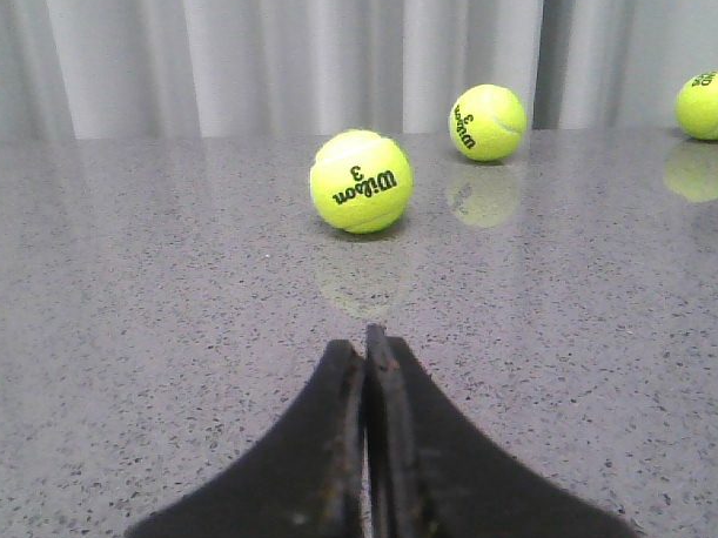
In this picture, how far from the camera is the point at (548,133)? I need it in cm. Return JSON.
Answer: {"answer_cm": 61.1}
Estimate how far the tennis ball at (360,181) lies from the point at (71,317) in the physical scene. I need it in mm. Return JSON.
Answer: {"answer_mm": 169}
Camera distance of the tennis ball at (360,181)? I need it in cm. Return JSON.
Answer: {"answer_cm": 33.8}
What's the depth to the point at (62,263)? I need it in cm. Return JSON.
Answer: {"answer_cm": 35.1}
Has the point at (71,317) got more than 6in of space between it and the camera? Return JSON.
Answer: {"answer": true}
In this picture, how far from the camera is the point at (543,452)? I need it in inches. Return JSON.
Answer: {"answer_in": 8.1}
